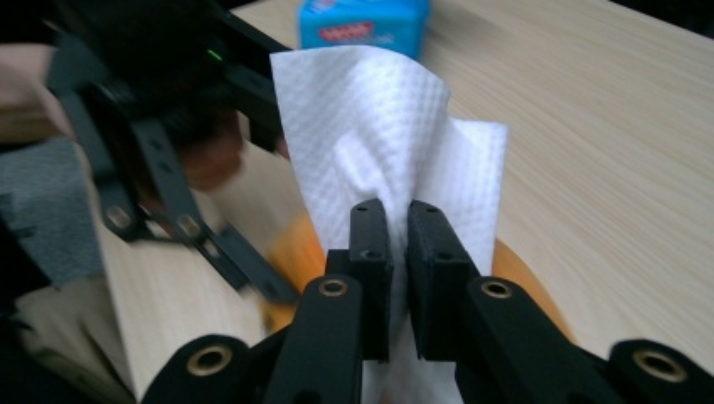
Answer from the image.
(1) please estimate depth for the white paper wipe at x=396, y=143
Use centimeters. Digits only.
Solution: 10.7
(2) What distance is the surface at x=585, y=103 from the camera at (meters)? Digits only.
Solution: 0.331
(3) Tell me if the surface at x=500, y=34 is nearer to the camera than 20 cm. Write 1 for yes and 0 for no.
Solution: 0
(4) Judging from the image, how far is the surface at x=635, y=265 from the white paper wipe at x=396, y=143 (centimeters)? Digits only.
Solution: 21.7
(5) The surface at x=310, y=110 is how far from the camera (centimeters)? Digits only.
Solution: 12.2
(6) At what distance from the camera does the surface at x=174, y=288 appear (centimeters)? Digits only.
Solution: 23.8
